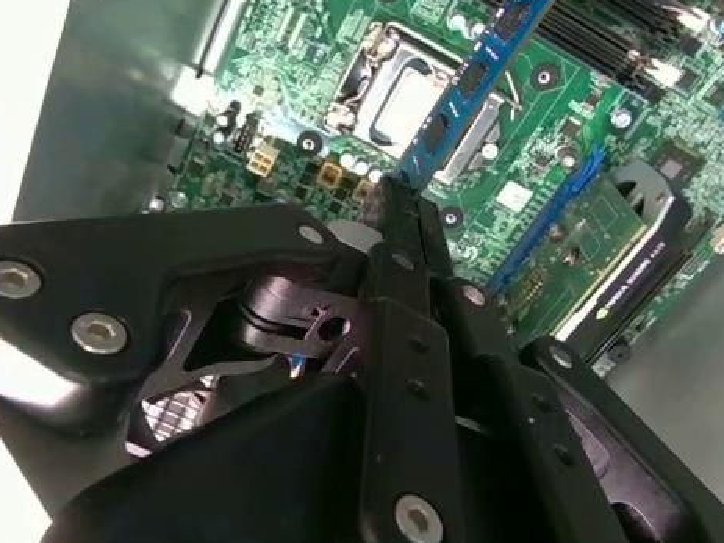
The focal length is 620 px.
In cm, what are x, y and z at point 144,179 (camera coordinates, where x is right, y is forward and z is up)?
(-9.7, 27.3, 4.1)

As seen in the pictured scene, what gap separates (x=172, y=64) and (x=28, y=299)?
7.18 inches

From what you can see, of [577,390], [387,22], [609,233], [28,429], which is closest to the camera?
[28,429]

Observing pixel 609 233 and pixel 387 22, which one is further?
pixel 387 22

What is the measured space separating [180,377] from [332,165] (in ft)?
0.630

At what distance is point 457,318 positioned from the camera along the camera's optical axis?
118 millimetres

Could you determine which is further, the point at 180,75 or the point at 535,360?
the point at 180,75

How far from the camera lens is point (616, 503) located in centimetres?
10.4

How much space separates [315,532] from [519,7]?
14.0 cm

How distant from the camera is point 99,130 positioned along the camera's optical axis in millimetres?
182

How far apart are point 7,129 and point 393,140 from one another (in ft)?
0.546

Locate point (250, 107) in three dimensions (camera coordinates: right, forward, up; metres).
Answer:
(-0.050, 0.275, 0.074)

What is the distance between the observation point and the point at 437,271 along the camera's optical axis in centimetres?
13.9

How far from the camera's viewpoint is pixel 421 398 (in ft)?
0.276

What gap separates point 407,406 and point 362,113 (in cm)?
20.7

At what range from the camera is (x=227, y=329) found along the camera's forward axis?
0.354 ft

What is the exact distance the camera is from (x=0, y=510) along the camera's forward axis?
0.232 ft

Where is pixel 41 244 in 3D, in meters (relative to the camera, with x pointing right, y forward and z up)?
(-0.042, 0.080, 0.003)

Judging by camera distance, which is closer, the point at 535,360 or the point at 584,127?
the point at 535,360

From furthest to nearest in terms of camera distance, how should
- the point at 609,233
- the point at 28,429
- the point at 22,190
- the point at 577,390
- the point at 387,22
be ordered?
the point at 387,22 → the point at 609,233 → the point at 22,190 → the point at 577,390 → the point at 28,429

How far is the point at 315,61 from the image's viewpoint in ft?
0.863

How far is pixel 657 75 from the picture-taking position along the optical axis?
0.786ft

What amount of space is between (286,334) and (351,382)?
0.027 metres
